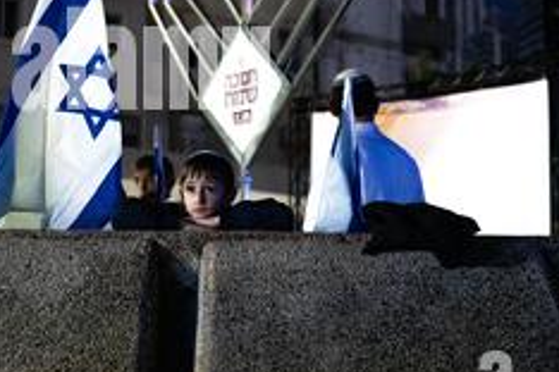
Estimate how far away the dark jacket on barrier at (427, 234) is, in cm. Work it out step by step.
Endpoints: (361, 212), (479, 230)
Physical size ≈ 35.4 cm
Size in pixels = √((479 - 361)² + (230 - 212)²) = 119 px
Focal length ≈ 1220 px
Depth = focal length · physical size / size in pixels = 1220 · 35.4 / 119 = 362.9 cm
